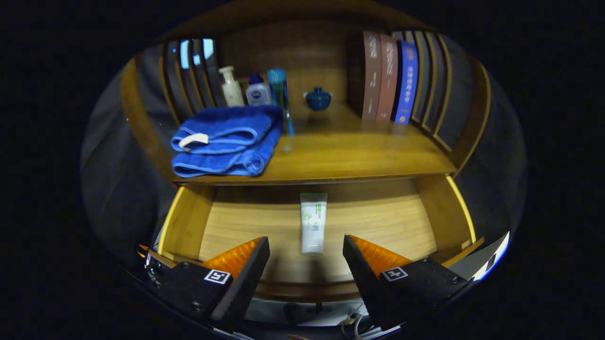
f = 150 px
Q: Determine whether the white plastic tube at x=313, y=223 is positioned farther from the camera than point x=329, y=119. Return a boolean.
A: False
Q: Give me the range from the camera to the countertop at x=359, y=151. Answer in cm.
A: In camera coordinates, the countertop at x=359, y=151 has a depth of 23.3 cm.
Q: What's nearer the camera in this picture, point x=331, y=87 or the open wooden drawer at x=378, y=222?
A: Of point x=331, y=87 and the open wooden drawer at x=378, y=222, the lower depth value goes to the open wooden drawer at x=378, y=222.
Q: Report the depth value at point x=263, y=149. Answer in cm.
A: In this image, the depth of point x=263, y=149 is roughly 21.6 cm.
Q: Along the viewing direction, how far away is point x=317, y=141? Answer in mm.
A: The camera is separated from point x=317, y=141 by 261 mm.
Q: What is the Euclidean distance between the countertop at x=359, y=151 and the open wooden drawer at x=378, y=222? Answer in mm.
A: The countertop at x=359, y=151 and the open wooden drawer at x=378, y=222 are 152 mm apart.
